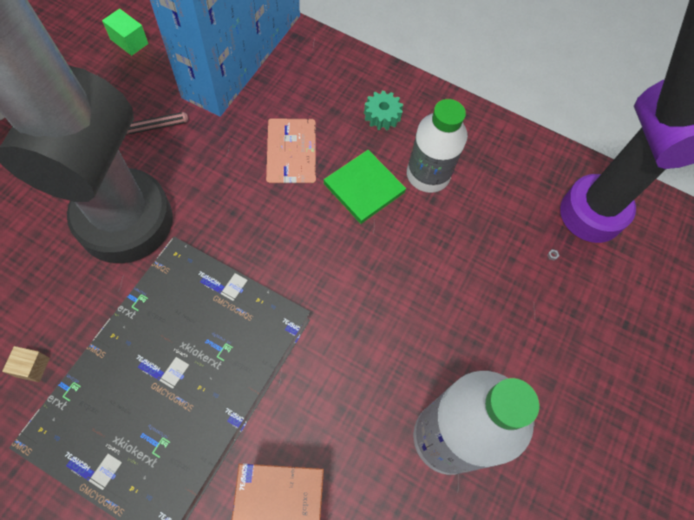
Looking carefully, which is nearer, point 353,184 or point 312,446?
point 312,446

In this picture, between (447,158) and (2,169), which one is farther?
(2,169)

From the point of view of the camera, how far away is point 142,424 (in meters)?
0.480

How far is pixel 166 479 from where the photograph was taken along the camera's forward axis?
46.3 centimetres

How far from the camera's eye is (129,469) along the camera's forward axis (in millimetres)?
465

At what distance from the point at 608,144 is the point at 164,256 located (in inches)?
51.91

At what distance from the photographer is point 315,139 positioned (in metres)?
0.641

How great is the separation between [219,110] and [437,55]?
3.621 ft

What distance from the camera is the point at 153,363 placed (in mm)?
501

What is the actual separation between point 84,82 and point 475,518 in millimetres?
483

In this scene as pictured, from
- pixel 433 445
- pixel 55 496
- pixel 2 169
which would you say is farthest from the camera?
pixel 2 169

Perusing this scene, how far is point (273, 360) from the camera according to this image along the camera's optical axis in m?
0.509

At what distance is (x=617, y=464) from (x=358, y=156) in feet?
1.312

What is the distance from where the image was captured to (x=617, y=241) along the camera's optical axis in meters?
0.609

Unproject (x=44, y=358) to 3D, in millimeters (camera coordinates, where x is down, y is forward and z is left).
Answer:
(91, 515, 279)

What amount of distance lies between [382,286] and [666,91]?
29.8 cm

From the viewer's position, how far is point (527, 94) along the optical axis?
153.9cm

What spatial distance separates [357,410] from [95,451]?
22.8 centimetres

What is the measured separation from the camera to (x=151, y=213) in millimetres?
552

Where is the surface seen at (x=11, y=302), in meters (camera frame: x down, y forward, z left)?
(0.041, 0.544, 0.327)

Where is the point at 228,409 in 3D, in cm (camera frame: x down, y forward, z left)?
(13.1, 48.9, 10.4)

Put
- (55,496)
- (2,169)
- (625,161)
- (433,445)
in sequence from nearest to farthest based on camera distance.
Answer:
(433,445) < (55,496) < (625,161) < (2,169)
